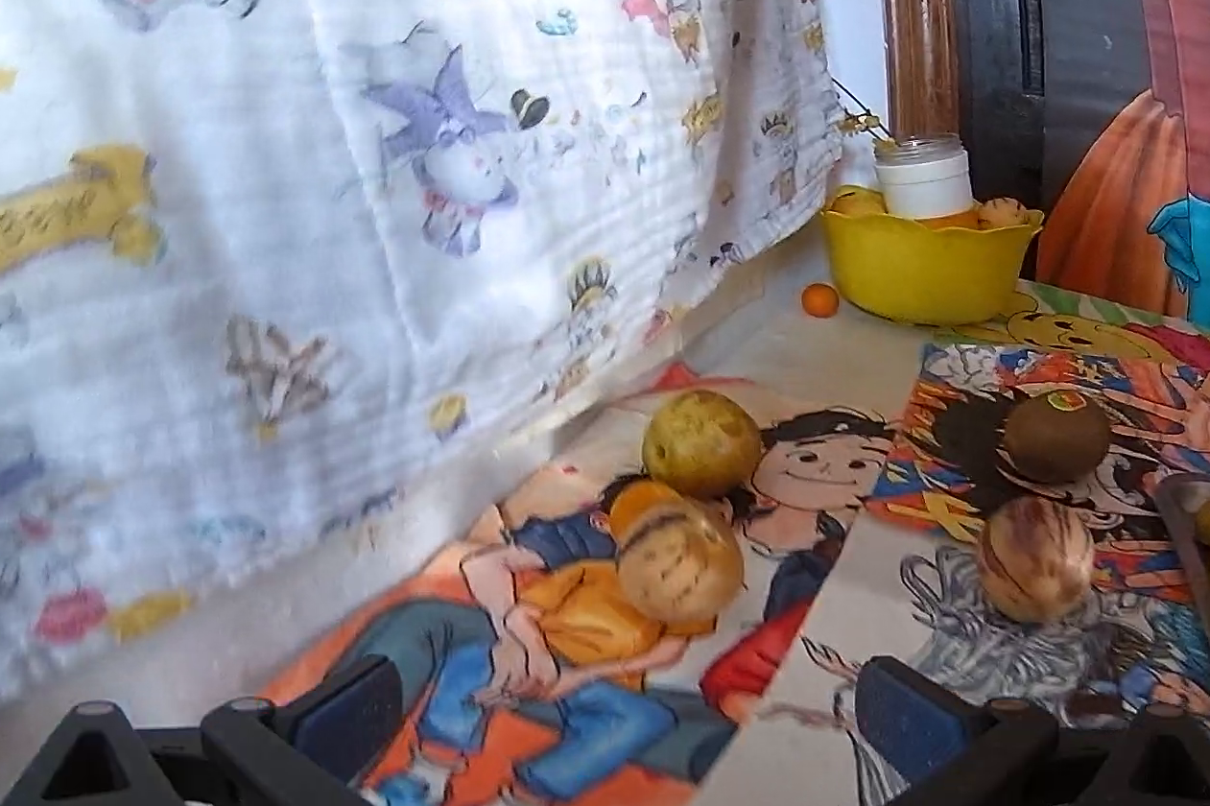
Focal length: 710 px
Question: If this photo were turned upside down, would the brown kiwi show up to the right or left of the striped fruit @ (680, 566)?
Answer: left

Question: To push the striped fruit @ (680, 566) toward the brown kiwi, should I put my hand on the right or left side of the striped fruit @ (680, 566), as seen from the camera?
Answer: left

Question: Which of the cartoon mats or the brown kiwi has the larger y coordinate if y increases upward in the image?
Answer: the brown kiwi

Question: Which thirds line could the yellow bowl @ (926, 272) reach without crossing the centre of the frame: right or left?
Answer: right

